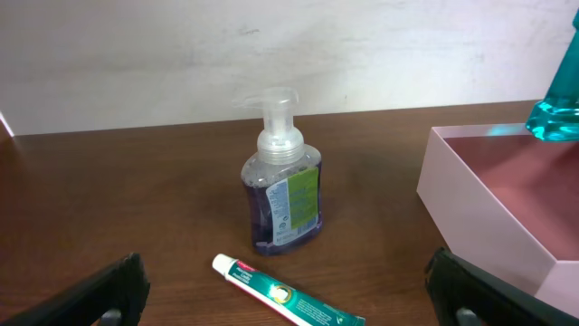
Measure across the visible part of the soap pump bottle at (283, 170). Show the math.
Physical size ~ 7.2 cm
Edges: (241, 171), (320, 170)
Size in pixels = sqrt((320 - 241)**2 + (171 - 170)**2) = 79 px
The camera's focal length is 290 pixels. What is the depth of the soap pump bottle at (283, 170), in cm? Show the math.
Depth = focal length * physical size / size in pixels = 290 * 7.2 / 79 = 26.4 cm
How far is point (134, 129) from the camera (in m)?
0.601
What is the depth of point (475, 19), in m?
0.538
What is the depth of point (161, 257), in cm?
31.2
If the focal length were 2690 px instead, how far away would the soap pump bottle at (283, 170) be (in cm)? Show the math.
Depth = focal length * physical size / size in pixels = 2690 * 7.2 / 79 = 245.2 cm
